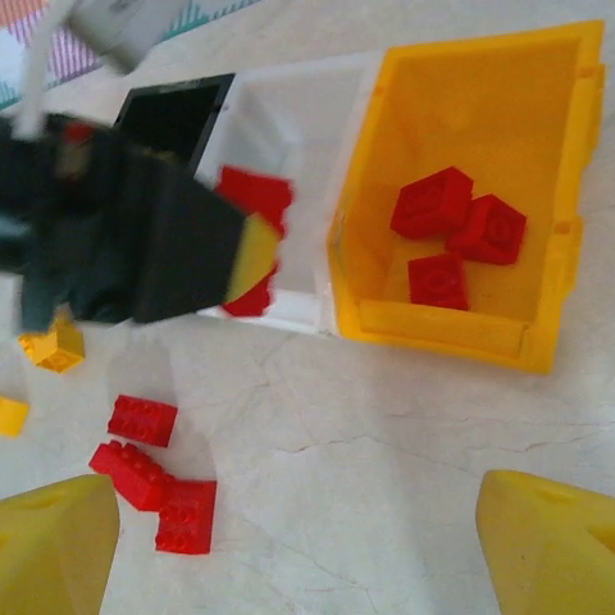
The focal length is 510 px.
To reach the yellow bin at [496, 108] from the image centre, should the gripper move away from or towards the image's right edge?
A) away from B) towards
B)
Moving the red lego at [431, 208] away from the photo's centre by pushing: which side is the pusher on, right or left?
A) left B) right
A)
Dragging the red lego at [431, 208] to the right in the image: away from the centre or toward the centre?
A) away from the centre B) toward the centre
A)
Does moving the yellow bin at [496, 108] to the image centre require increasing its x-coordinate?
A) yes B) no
B)
